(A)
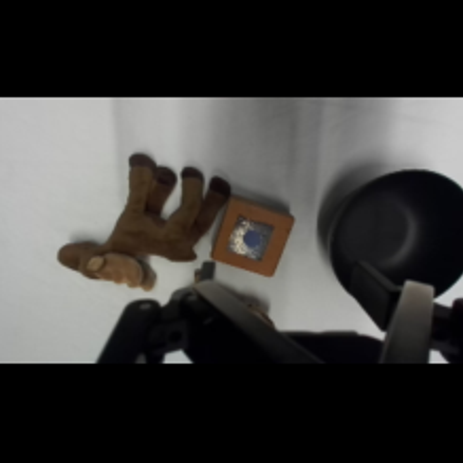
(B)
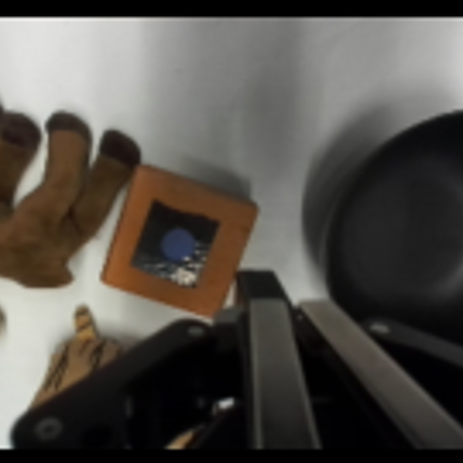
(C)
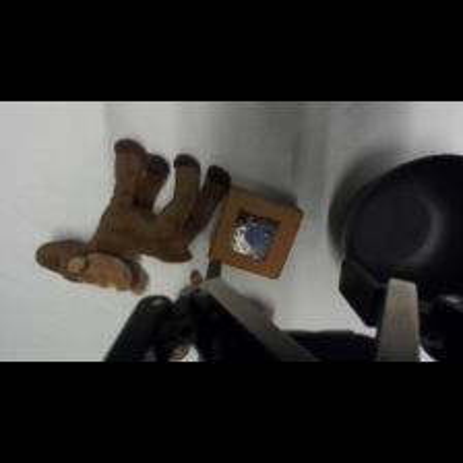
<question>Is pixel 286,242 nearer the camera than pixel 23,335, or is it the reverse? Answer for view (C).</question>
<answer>Pixel 286,242</answer>
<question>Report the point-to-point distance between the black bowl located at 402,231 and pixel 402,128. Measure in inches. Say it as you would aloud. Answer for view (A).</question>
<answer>Six inches</answer>
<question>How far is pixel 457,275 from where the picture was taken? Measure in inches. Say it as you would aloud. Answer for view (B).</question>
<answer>Fourteen inches</answer>
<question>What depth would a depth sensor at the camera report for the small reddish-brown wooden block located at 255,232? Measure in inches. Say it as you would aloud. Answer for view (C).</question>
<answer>Twelve inches</answer>
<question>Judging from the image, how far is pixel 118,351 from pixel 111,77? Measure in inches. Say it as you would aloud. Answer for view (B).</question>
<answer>Eight inches</answer>
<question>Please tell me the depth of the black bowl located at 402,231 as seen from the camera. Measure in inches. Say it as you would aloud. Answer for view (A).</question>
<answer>Fifteen inches</answer>
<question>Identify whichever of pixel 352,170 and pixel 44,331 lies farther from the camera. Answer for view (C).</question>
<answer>Pixel 44,331</answer>
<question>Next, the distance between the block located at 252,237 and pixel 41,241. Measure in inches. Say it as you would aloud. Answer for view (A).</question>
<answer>Twelve inches</answer>
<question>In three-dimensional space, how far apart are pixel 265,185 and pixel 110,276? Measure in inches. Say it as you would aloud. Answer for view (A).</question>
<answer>Nine inches</answer>
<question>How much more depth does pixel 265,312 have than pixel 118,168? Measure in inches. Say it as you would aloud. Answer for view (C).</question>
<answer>Three inches</answer>
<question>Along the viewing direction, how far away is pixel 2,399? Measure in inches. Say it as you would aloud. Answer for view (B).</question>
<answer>Thirteen inches</answer>
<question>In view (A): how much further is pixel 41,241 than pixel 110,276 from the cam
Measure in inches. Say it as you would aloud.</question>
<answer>Two inches</answer>
